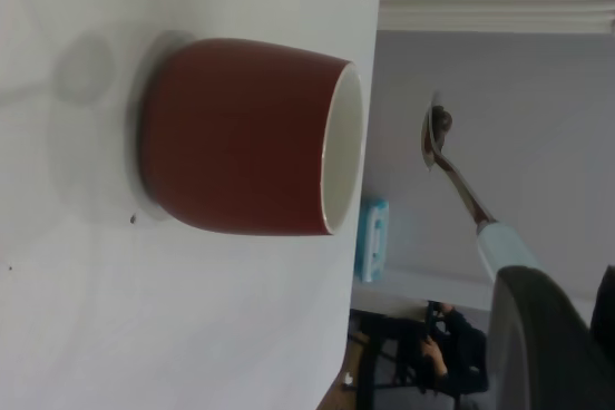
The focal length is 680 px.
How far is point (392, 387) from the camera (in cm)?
427.1
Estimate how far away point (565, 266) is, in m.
1.511
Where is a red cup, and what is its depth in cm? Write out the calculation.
Position in the image: (238, 138)
Endpoints: (239, 234), (261, 43)
Size in the image = √((261 - 239)² + (234 - 43)²) = 192 px
Actual size ≈ 8.9 cm
Distance = focal length · actual size / size in the image = 680 · 8.9 / 192 = 31.5 cm
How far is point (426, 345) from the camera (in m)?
4.157
